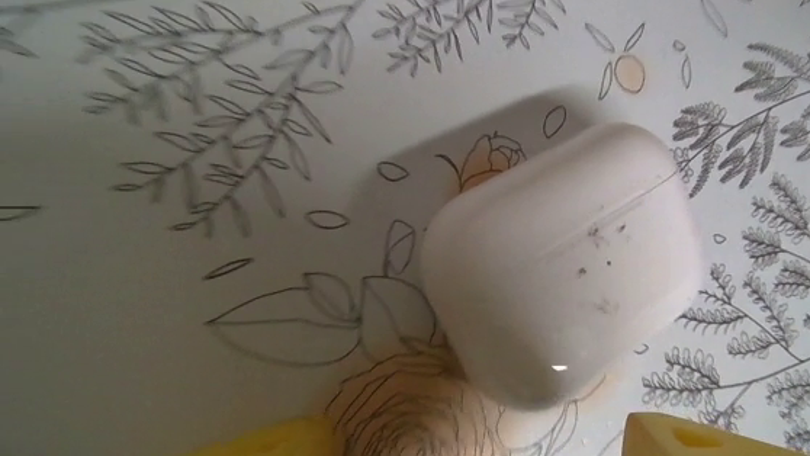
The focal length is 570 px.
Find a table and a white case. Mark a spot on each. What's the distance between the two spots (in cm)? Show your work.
Table: pixel (174, 247), depth ≈ 9.3 cm
White case: pixel (559, 269), depth ≈ 10.0 cm
Difference across the image ≈ 6.5 cm
Depth difference = 10.0 - 9.3 = 0.7 cm
Total distance = √(difference across the image² + depth difference²) = √(6.5² + 0.7²) = 6.5 cm
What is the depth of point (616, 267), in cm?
10.5
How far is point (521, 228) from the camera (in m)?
0.098
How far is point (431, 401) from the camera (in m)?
0.111
